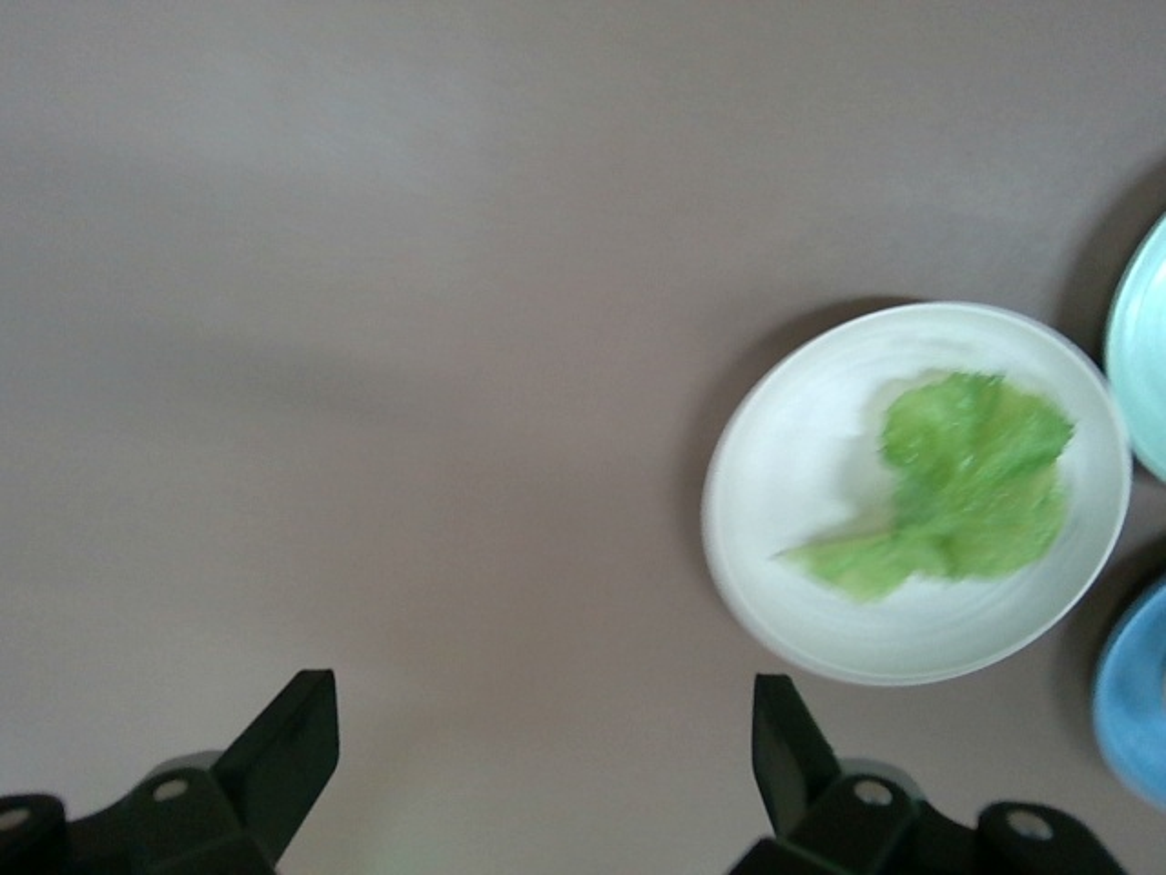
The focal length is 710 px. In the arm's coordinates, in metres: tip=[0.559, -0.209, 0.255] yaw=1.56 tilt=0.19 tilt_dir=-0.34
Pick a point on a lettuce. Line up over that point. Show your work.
Lettuce: pixel (973, 445)
Where the gripper would land: (598, 431)
Offset right in the picture ≈ 0.208 m
Offset up in the picture ≈ -0.006 m
Picture right, in the arm's axes = (cos(yaw), sin(yaw)) = (cos(1.56), sin(1.56)) = (0.011, 1.000)
Picture up, in the arm's axes = (-sin(yaw), cos(yaw)) = (-1.000, 0.011)
Move = offset right × picture right + offset up × picture up = 0.208 × (0.011, 1.000) + (-0.006) × (-1.000, 0.011) = (0.008, 0.208) m
New position = tip + move = (0.559, -0.209) + (0.008, 0.208) = (0.567, -0.001) m
Distance to move = √(0.008² + 0.208²) = 0.208 m
Lined up before the move (within 0.02 m)? 0.208 ≥ 0.02, so no
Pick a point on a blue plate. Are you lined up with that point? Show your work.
Blue plate: pixel (1126, 693)
Where the gripper would land: (598, 431)
Offset right in the picture ≈ 0.322 m
Offset up in the picture ≈ -0.167 m
Picture right, in the arm's axes = (cos(yaw), sin(yaw)) = (cos(1.56), sin(1.56)) = (0.011, 1.000)
Picture up, in the arm's axes = (-sin(yaw), cos(yaw)) = (-1.000, 0.011)
Move = offset right × picture right + offset up × picture up = 0.322 × (0.011, 1.000) + (-0.167) × (-1.000, 0.011) = (0.171, 0.320) m
New position = tip + move = (0.559, -0.209) + (0.171, 0.320) = (0.730, 0.111) m
Distance to move = √(0.171² + 0.320²) = 0.363 m
Lined up (within 0.02 m)? 0.363 ≥ 0.02, so no
